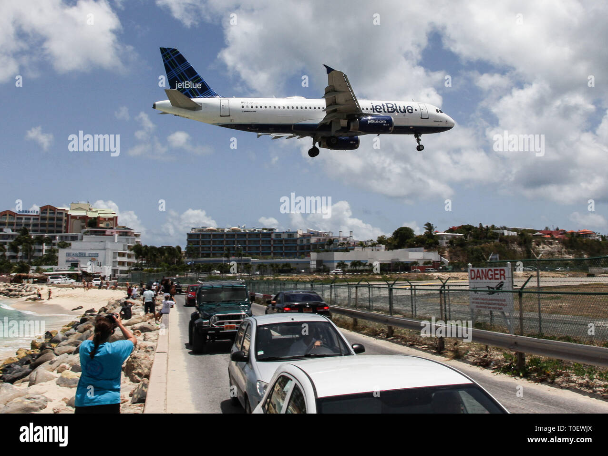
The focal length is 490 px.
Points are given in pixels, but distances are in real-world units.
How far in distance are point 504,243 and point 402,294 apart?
208 ft

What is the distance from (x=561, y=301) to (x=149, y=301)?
19958mm

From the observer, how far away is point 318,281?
30310 millimetres

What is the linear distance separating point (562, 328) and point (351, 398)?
8.62m

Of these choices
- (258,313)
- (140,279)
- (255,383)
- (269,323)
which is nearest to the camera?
(255,383)

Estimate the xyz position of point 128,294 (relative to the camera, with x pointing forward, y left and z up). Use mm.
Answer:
(40706, 14448, -5447)

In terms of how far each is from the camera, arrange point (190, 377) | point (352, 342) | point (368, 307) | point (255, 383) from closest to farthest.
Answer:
point (255, 383) < point (190, 377) < point (352, 342) < point (368, 307)

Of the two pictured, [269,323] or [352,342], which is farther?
[352,342]

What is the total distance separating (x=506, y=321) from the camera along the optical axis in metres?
11.7

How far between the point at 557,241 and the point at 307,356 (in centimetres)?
5773

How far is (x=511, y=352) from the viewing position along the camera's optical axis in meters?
11.4

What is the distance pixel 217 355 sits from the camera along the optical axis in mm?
13422

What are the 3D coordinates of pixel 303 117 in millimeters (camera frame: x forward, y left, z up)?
(31640, 32, 7126)

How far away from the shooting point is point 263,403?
14.2 ft

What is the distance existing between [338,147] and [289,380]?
90.6 ft

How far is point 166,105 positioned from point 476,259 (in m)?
43.4

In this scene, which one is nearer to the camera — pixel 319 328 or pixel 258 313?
pixel 319 328

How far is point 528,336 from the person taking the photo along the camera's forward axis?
36.0 ft

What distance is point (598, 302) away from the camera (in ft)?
31.6

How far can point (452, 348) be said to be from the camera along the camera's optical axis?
42.0ft

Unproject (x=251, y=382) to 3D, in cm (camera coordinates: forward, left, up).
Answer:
(598, 64, -188)

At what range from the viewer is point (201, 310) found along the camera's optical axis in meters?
14.1

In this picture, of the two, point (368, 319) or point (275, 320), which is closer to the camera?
point (275, 320)
